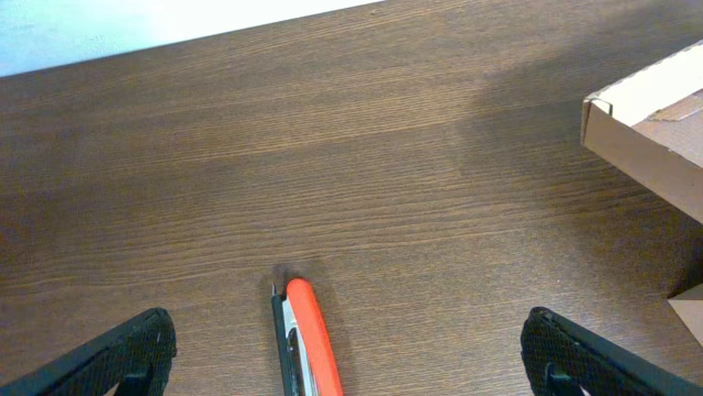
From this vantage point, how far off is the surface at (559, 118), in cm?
30.8 cm.
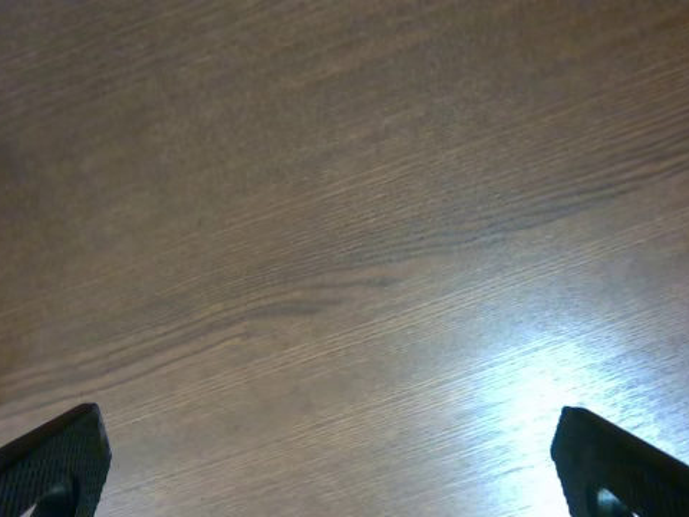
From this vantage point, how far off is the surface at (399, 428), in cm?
31.0 cm.
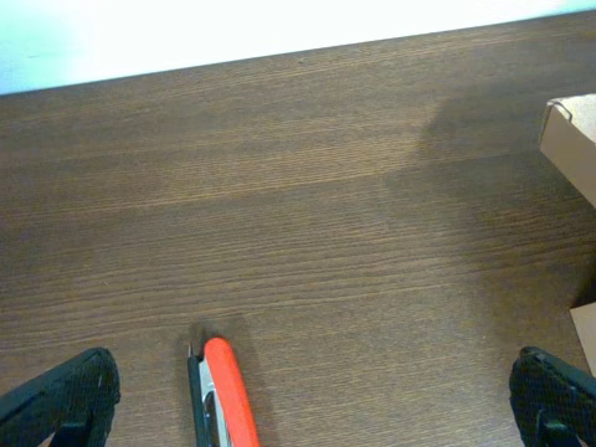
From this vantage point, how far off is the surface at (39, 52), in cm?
38.2 cm.
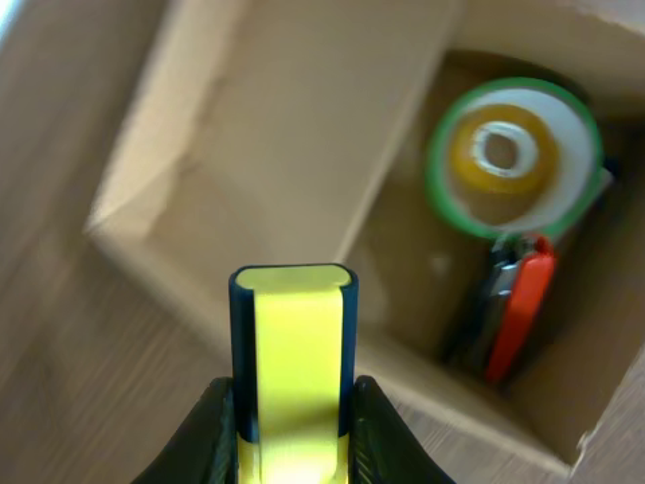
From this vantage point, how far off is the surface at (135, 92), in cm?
31.1 cm.
